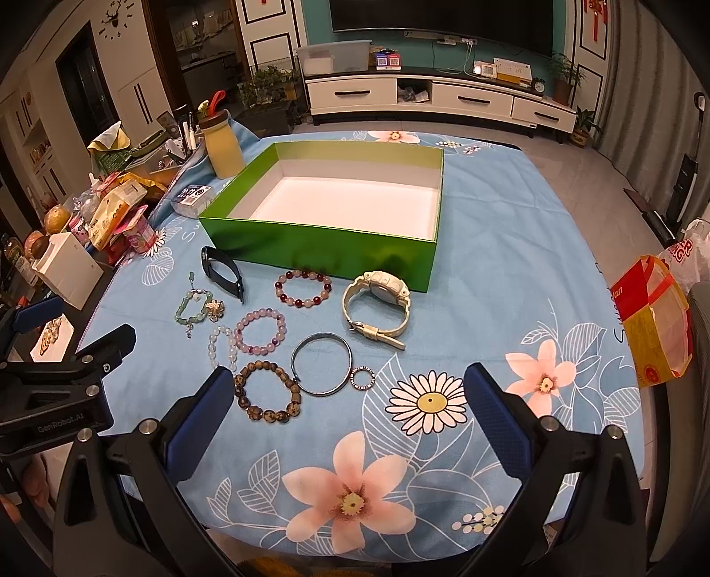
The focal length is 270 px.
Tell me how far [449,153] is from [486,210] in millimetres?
192

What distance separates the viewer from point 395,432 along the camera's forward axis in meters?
0.205

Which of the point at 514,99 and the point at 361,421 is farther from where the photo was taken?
the point at 514,99

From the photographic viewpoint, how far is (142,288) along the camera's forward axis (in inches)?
13.17

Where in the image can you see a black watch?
[222,273]

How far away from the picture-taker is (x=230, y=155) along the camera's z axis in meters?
0.467

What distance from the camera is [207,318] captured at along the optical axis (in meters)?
0.292

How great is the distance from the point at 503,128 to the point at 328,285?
82.51 inches

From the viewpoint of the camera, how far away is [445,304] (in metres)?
0.273

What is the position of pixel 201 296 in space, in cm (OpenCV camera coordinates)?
(-19.1, 0.9, 31.2)

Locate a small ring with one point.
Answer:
(364, 378)

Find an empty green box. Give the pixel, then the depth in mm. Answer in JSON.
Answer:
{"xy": [320, 249], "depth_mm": 275}

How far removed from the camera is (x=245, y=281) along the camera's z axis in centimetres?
31.8

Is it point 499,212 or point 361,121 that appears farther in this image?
point 361,121

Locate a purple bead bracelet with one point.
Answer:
(261,332)

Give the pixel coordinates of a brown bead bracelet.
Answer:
(269,397)

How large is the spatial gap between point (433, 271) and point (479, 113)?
6.166ft

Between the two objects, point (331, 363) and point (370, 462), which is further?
point (331, 363)

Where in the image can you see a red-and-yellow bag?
(655,320)

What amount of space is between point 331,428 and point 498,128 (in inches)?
86.43

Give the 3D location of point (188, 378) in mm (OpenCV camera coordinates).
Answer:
(-175, 97, 246)

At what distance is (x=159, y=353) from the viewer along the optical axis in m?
0.266

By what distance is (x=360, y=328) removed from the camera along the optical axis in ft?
0.816
